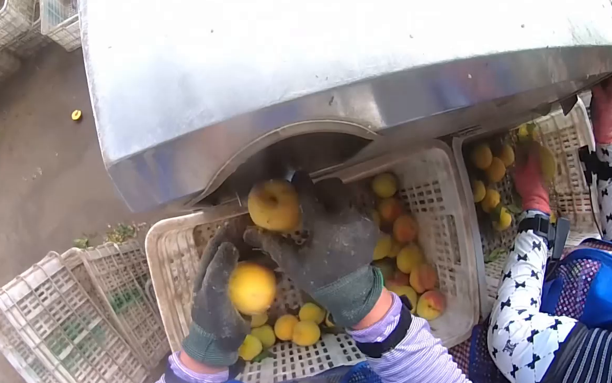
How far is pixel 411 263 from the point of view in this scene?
67.0 centimetres

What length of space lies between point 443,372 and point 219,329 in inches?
10.22

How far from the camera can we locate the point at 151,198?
19.7 centimetres

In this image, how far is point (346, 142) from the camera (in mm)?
395

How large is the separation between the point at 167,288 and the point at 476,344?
564mm

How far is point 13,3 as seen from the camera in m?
0.90

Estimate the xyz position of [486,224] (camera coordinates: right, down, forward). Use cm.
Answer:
(51.3, 8.2, 79.1)

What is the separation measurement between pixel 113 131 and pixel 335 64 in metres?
0.15

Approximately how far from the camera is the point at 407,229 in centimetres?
68.6

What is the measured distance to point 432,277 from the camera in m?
0.63

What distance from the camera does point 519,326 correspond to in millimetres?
350

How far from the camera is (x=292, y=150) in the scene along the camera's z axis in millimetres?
371

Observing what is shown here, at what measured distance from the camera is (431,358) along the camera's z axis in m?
0.30

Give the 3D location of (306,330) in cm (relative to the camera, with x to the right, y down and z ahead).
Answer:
(1.0, 29.5, 64.4)

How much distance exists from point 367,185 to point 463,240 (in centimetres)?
30.0

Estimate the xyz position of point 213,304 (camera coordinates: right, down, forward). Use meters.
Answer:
(-0.088, 0.111, 0.292)

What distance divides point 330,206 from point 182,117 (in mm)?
157

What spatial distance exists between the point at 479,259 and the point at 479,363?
0.20m
